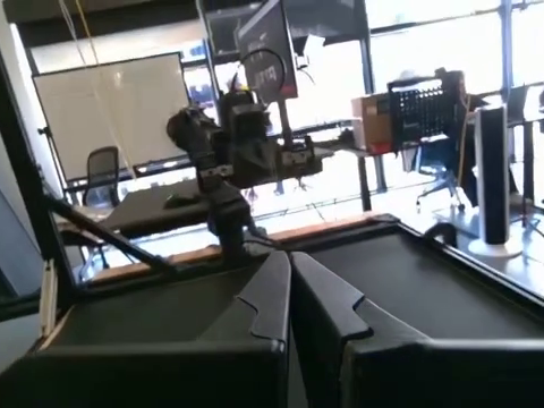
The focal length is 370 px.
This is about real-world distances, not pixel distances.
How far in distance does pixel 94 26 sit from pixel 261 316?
421.7 centimetres

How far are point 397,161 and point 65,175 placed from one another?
10.568ft

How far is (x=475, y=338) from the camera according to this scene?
1.509 ft

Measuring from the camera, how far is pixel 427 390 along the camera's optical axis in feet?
0.13

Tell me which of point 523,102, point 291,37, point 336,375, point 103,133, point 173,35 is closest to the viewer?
point 336,375

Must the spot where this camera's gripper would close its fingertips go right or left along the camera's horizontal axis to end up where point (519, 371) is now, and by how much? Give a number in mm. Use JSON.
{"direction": "right", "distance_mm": 17}

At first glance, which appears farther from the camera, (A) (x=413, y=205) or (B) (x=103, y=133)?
(A) (x=413, y=205)

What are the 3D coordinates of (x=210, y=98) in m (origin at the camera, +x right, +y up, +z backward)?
(-0.631, 1.079, -3.724)

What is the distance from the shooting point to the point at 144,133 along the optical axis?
334.6 cm

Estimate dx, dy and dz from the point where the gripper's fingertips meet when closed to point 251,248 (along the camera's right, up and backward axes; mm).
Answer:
(-54, -81, -712)

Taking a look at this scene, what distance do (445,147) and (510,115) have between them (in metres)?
0.48

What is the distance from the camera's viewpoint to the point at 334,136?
305.3 cm

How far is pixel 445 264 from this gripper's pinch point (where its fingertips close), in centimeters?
62.5

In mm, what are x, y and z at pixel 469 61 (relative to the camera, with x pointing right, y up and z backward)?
(2076, 1496, -3903)

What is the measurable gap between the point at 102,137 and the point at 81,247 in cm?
102.4

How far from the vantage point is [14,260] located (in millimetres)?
3000

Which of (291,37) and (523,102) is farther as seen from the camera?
(523,102)

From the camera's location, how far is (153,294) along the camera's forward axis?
74.1 centimetres

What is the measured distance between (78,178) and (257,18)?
262.1 centimetres

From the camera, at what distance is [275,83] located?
1296 millimetres

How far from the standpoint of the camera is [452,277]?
0.61m

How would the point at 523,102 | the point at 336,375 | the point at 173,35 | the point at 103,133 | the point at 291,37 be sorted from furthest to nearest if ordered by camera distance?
the point at 173,35 > the point at 103,133 > the point at 523,102 > the point at 291,37 > the point at 336,375

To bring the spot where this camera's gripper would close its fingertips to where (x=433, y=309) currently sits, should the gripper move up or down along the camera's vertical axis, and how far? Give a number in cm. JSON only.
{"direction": "down", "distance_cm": 13.3}

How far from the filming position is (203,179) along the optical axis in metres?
0.54

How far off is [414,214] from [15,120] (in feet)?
10.93

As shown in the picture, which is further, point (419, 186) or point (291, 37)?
point (419, 186)

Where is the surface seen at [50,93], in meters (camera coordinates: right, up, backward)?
(-1.938, 0.966, -3.130)
